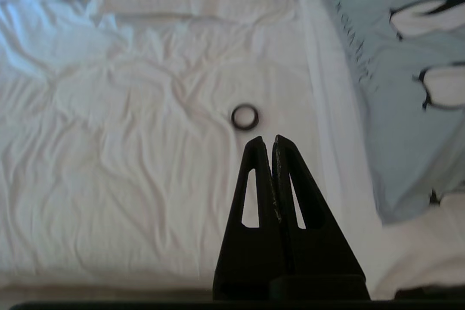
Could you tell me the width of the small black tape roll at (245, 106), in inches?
Just about 2.2 inches.
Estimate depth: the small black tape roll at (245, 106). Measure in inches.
Roughly 22.5 inches.
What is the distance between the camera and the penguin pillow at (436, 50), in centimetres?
Somewhere near 34.2 centimetres.
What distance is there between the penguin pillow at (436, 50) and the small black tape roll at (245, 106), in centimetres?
It's about 33.7 centimetres.
